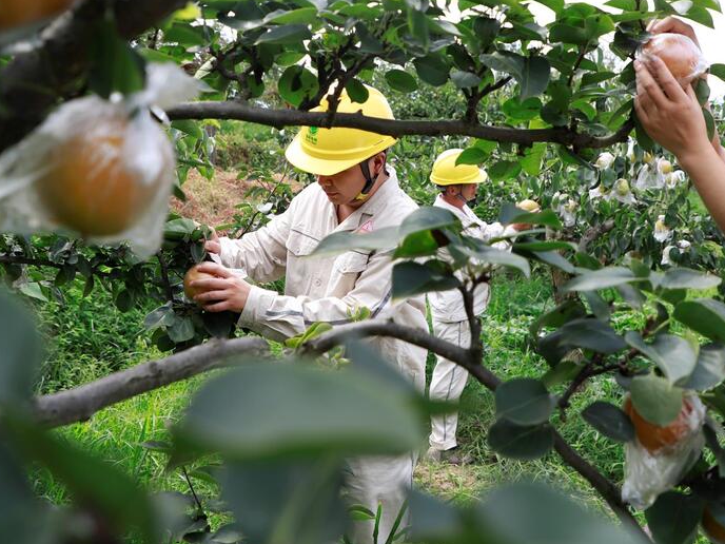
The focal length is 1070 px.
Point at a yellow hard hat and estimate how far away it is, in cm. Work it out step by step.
Location: (340, 139)
Edge pixels: (294, 166), (391, 108)
Apparent size = sqrt((391 - 294)^2 + (166 - 108)^2) = 113 px
Real size ≈ 25.4 cm
Distance from the camera = focal length * real size / apparent size = 1070 * 25.4 / 113 = 240.5 cm
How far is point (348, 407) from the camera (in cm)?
66.9
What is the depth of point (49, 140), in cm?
84.4
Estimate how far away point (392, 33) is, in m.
1.335
